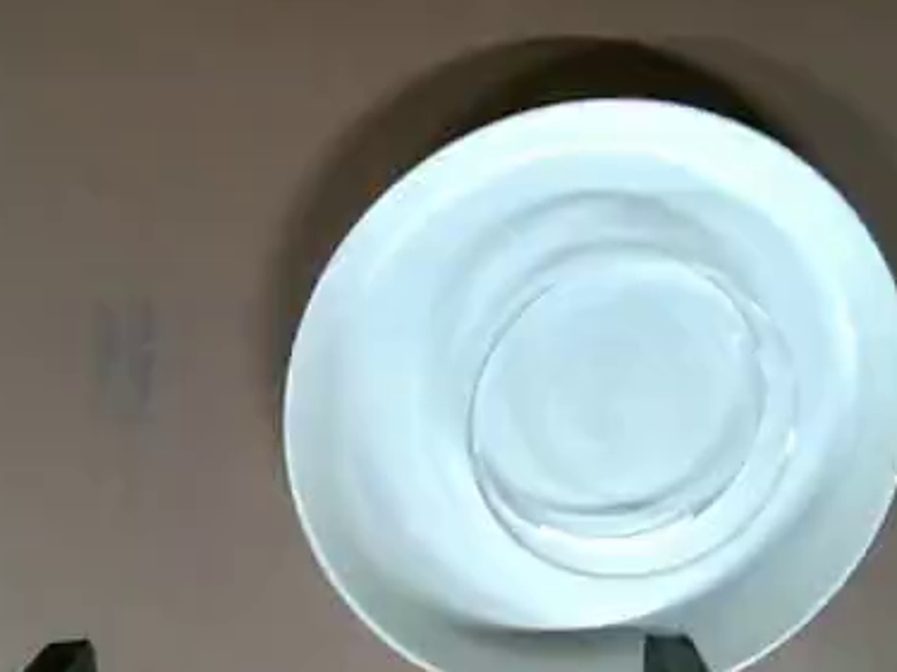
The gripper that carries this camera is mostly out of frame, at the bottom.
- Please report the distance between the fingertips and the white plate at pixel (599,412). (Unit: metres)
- 0.144 meters
